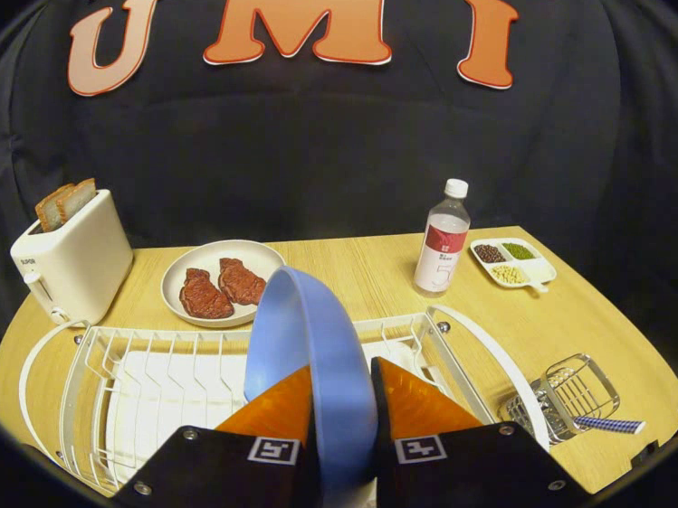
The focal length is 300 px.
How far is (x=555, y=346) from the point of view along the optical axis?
0.32 meters

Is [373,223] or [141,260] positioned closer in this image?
[141,260]

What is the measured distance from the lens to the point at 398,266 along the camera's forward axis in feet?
1.66

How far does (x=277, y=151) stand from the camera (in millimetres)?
520

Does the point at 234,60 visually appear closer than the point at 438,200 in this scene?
Yes

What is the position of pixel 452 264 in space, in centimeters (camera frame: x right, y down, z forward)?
(15.8, 1.8, 39.4)

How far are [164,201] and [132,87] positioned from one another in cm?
29.3

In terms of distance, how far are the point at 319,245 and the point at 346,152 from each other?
0.700 ft

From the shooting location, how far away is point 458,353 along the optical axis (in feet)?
1.09

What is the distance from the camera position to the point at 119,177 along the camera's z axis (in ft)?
1.61

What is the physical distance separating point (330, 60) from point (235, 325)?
52.0 centimetres

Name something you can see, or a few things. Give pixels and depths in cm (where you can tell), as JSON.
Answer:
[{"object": "clear bottle", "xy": [443, 239]}, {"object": "white toaster", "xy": [71, 260]}, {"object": "small wire basket", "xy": [568, 396]}, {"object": "wooden tabletop", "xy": [374, 264], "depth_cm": 50.9}, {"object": "white wire dish rack", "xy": [138, 383]}, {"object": "blue plate", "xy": [311, 356]}]

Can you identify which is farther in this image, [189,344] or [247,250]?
[247,250]

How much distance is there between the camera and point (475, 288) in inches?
17.67

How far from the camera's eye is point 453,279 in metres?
0.47

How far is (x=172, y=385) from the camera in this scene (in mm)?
260

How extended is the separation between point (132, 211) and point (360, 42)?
0.62 meters

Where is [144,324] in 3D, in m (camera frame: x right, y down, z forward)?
(-0.273, 0.116, 0.341)
